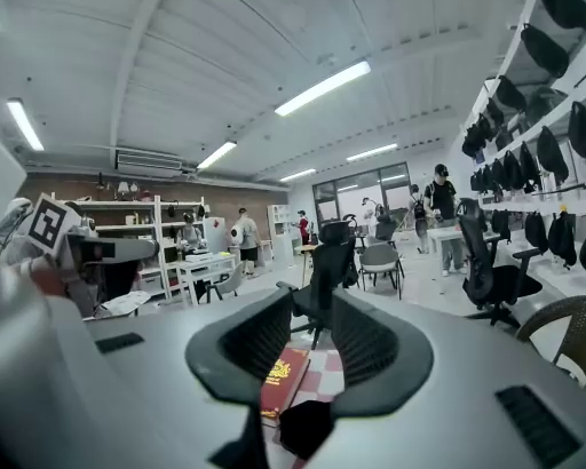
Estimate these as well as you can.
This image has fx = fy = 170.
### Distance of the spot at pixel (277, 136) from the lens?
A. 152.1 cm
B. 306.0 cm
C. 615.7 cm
B. 306.0 cm

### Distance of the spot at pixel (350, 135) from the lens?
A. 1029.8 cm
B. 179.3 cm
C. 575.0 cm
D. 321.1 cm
D. 321.1 cm

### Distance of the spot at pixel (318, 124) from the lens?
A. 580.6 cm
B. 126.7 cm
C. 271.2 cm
C. 271.2 cm

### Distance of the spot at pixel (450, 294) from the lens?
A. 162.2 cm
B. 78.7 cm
A. 162.2 cm

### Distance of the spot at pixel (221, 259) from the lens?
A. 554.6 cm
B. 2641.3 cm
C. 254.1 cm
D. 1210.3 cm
C. 254.1 cm

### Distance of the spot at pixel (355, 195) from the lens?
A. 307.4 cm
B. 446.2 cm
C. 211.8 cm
B. 446.2 cm

